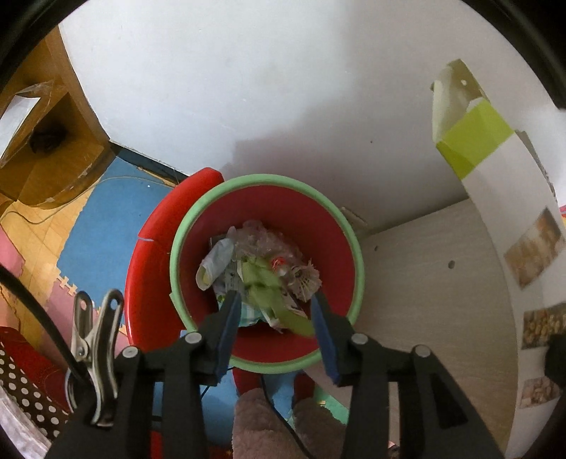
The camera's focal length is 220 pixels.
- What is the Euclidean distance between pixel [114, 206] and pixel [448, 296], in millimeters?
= 946
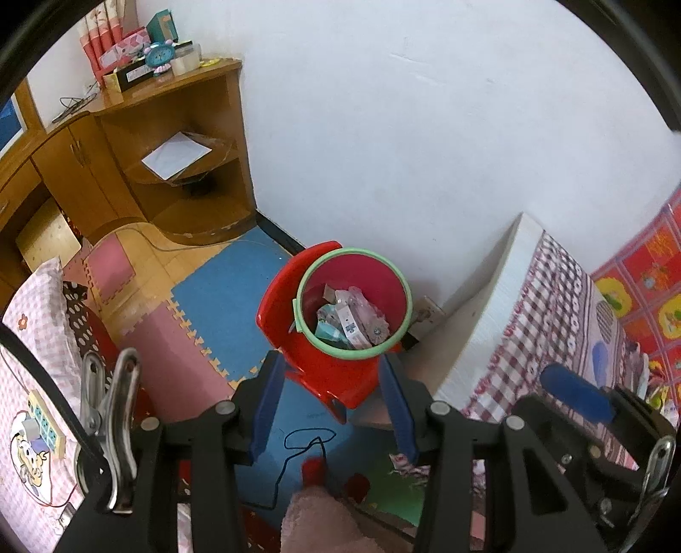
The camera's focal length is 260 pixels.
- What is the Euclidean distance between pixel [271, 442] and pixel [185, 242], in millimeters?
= 962
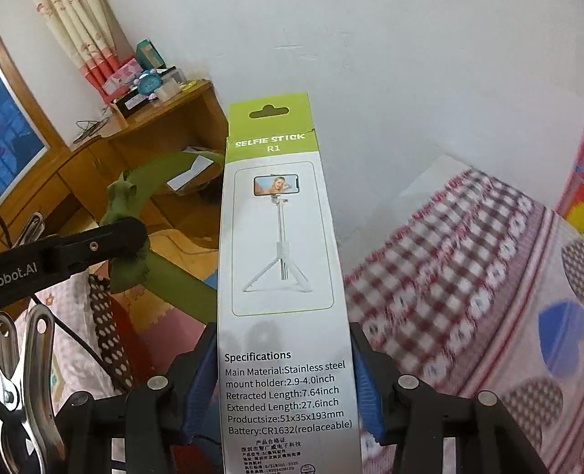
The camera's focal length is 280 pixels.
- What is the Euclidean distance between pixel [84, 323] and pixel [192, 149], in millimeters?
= 932
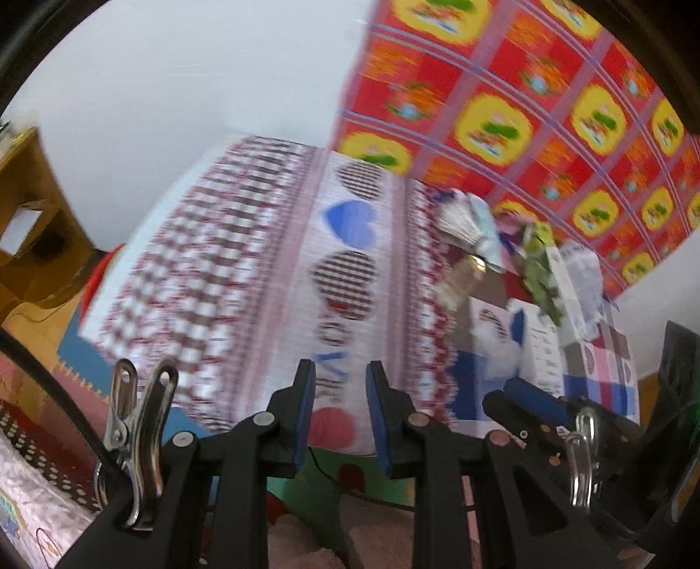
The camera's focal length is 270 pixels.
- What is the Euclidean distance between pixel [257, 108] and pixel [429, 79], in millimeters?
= 266
